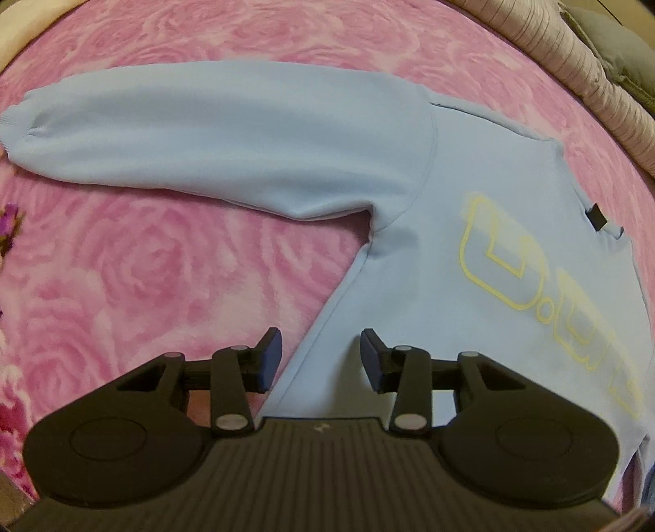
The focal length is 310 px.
**Question:** I'm wondering how far the point at (485, 183) is from the point at (154, 260). Answer in centimeters. Answer in a sentence.
**Answer:** distance from the point at (154, 260) to the point at (485, 183) is roughly 26.7 centimetres

**Question:** Guess how far the point at (560, 257) is from the lens. Answer in centimeters. Answer in a sentence.
**Answer:** Judging by eye, the point at (560, 257) is 23.8 centimetres from the camera.

**Question:** Guess how far the point at (313, 248) is from the lens. Answer in centimeters. Answer in a sentence.
**Answer:** The distance from the camera to the point at (313, 248) is 19.8 centimetres.

**Question:** Could you estimate how far the point at (195, 324) is from the camera (centimeters)? Answer in a sentence.
**Answer:** The point at (195, 324) appears at a camera distance of 17.0 centimetres.

**Question:** Give me the depth of the point at (485, 183). Answer in centimeters. Answer in a sentence.
**Answer:** The z-distance from the camera to the point at (485, 183) is 24.0 centimetres.

**Question:** Please report the distance between the lens and the point at (78, 316). Answer in centimeters. Answer in a sentence.
**Answer:** The distance between the lens and the point at (78, 316) is 15.3 centimetres.

**Question:** How far back from the lens is the point at (154, 260) (centimeters)? Answer in a sentence.
**Answer:** Seen from the camera, the point at (154, 260) lies at a depth of 17.5 centimetres.

